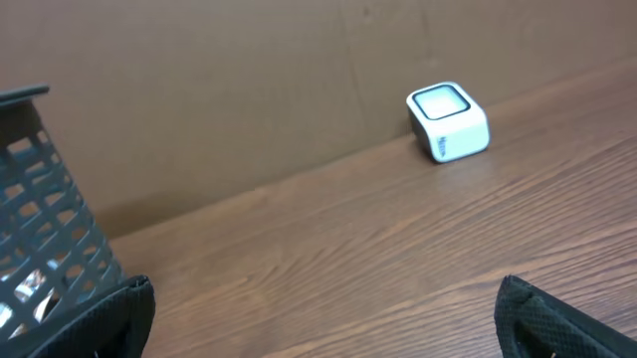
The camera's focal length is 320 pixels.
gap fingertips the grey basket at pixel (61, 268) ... 30 cm
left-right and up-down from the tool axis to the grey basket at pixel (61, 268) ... left 23 cm, down 12 cm
